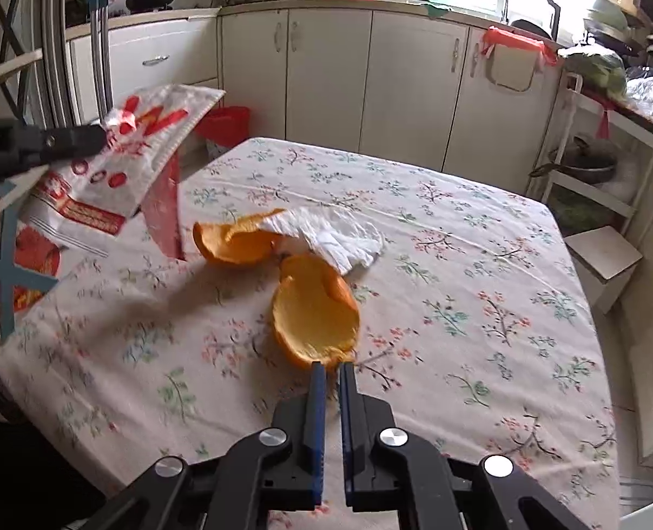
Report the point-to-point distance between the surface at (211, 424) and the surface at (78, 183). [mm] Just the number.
154
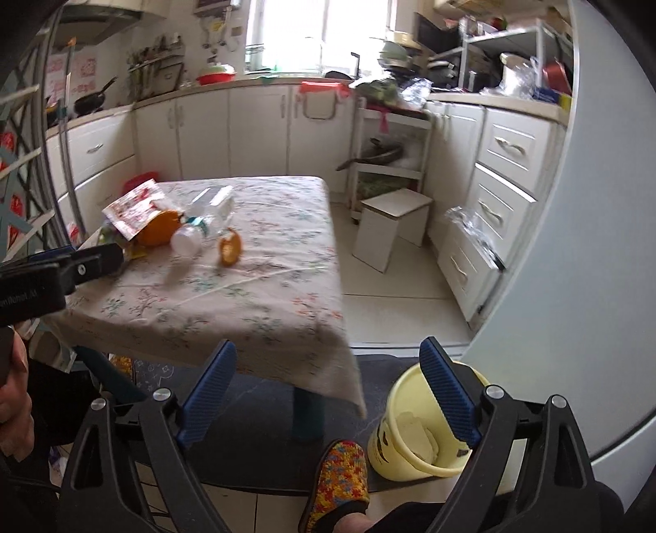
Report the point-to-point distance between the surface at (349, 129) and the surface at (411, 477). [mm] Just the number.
1507
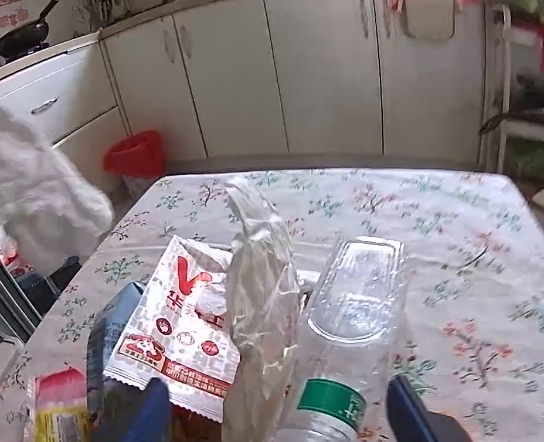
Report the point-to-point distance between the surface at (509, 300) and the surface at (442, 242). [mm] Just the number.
87
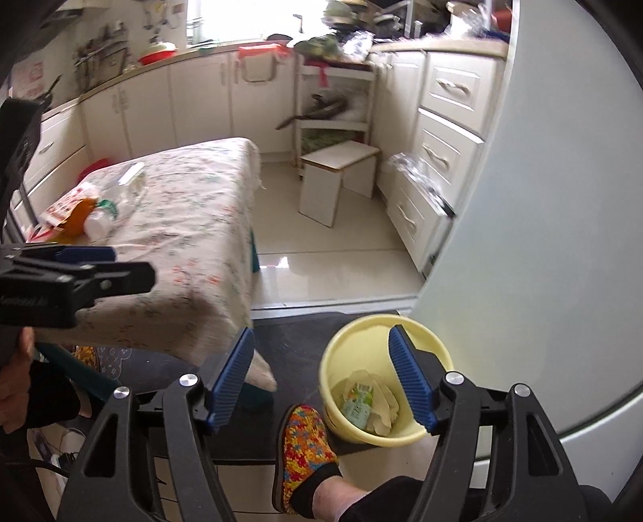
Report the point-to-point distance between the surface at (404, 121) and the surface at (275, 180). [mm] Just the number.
742
